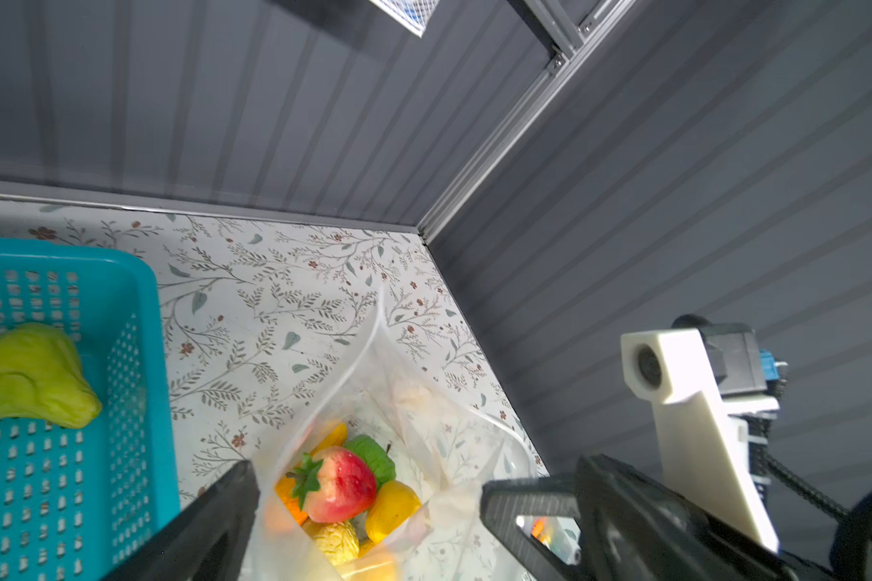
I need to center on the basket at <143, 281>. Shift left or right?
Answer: Left.
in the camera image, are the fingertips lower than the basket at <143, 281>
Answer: Yes.
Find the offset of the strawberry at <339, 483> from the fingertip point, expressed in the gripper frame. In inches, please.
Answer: 2.6 inches to the left; 7.3 inches down; 5.0 inches forward.
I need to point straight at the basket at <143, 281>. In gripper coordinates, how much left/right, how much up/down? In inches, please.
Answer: 9.1 inches to the left; 1.2 inches down.
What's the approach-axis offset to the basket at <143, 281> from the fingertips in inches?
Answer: 7.6 inches.
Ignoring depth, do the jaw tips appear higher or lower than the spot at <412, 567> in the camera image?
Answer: Higher.
